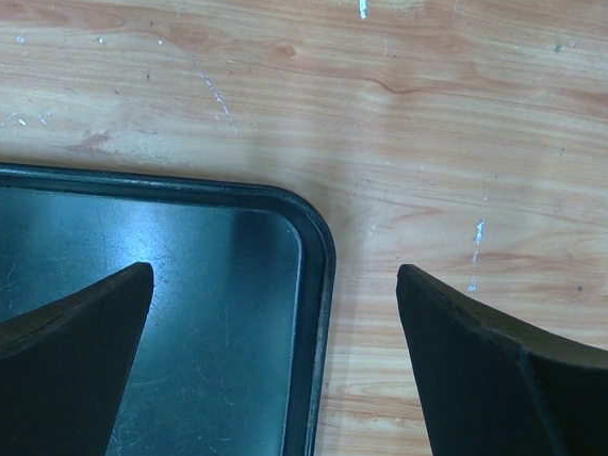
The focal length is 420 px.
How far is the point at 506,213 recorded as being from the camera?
0.233m

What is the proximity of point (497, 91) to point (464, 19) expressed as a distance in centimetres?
4.1

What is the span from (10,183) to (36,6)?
8.9 centimetres

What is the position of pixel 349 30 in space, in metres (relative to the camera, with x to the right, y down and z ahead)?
(0.023, -0.100, 0.208)

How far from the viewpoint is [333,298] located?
23.6cm

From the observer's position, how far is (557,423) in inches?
2.48

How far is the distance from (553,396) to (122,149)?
0.209 m

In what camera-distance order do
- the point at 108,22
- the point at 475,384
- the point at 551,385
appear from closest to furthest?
the point at 551,385 < the point at 475,384 < the point at 108,22

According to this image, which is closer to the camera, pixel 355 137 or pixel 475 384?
pixel 475 384

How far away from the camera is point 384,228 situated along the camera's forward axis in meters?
0.230

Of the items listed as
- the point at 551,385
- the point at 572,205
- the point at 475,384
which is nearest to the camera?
the point at 551,385

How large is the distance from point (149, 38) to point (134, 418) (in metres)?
0.211

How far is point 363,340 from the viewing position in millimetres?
242

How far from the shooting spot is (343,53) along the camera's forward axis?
210 millimetres

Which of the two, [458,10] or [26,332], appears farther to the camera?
[458,10]

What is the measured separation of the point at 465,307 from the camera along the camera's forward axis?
102mm

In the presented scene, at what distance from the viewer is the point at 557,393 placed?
6.3 centimetres

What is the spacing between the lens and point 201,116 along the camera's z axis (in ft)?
0.694

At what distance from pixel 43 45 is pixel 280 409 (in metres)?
0.235

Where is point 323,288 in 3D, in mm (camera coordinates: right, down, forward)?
(9, 30, 209)

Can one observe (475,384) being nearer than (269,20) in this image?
Yes

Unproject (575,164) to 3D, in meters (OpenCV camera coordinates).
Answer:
(0.150, -0.035, 0.230)

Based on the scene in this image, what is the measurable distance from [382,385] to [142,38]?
0.761ft
